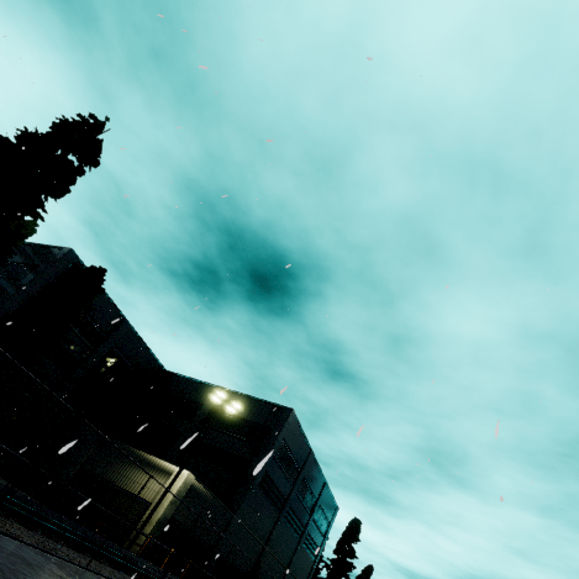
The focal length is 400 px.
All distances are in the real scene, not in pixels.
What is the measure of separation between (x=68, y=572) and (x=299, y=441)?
33.6 metres

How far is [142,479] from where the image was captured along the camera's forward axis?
24700 mm

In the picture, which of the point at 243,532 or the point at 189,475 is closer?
the point at 189,475

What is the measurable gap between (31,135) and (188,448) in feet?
89.1

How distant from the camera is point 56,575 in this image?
16.9 ft

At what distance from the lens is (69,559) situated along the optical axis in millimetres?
7643

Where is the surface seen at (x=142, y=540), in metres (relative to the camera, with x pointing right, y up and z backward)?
(-8.26, -14.31, -21.46)

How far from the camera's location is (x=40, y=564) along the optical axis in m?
5.29

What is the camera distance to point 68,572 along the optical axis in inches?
233

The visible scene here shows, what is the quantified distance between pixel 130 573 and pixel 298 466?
3018 centimetres

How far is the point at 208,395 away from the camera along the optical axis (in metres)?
39.1

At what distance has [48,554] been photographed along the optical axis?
6477 millimetres

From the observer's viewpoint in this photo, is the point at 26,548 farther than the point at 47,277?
No

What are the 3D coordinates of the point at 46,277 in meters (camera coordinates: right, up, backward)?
(-18.56, 0.58, -31.94)

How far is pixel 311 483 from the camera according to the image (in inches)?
1631

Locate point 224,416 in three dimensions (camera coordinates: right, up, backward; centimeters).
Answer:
(-611, -1235, -3676)

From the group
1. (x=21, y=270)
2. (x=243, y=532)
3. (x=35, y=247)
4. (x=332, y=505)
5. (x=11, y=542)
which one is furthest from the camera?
(x=332, y=505)

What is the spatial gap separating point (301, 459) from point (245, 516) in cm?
935

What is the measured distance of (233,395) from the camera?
1506 inches

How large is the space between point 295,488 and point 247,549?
7.69m

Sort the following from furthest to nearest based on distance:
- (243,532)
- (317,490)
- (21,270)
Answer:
(317,490) → (21,270) → (243,532)

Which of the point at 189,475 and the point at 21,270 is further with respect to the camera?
the point at 21,270

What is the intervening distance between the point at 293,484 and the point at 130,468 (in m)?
17.9
